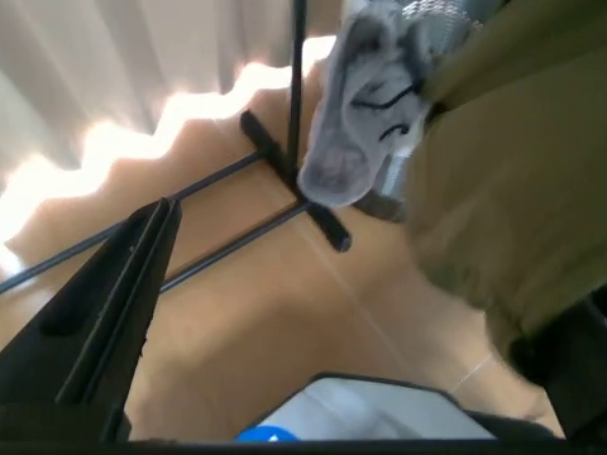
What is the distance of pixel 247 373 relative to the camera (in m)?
0.732

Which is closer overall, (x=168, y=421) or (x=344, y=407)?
(x=344, y=407)

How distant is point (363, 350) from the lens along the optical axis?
0.760 m

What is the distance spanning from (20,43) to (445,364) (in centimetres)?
87.3

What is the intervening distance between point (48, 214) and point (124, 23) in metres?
0.429

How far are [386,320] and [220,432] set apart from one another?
1.166ft

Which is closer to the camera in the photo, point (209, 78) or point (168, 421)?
point (168, 421)

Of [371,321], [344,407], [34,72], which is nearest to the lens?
[344,407]

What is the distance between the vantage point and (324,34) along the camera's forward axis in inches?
37.47

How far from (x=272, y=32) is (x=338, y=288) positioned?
55.2 cm

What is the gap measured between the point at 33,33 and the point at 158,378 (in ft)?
1.931

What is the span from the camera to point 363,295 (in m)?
0.807

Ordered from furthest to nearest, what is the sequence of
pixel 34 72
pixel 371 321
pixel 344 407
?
pixel 371 321 > pixel 34 72 > pixel 344 407

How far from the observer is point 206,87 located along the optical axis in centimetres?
87.5

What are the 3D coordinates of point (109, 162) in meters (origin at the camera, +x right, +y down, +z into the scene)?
(-0.417, -0.140, 0.872)

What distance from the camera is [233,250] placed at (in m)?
0.832

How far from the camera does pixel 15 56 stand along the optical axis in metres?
0.602

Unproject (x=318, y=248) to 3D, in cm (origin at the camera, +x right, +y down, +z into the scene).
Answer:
(2.8, 4.2, 84.2)

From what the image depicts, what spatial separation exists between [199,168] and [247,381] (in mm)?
471

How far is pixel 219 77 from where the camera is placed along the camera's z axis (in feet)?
2.855

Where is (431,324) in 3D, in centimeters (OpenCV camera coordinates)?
(24.4, 18.4, 78.7)

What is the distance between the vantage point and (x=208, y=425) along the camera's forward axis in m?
0.686

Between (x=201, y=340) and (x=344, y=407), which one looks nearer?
(x=344, y=407)
